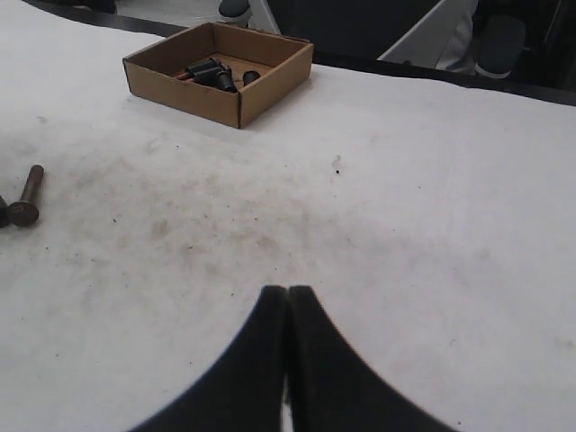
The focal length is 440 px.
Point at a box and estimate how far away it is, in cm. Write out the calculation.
Location: (270, 85)
Endpoints: (131, 54), (295, 89)
Apparent span = sqrt((295 - 131)^2 + (89 - 54)^2) = 168 px
Real span ≈ 18.3 cm
Depth = focal length * real span / apparent span = 440 * 18.3 / 168 = 47.9 cm
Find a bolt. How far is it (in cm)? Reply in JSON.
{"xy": [27, 194], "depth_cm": 34.1}
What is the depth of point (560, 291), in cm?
29.4
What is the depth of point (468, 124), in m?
0.464
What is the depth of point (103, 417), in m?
0.223
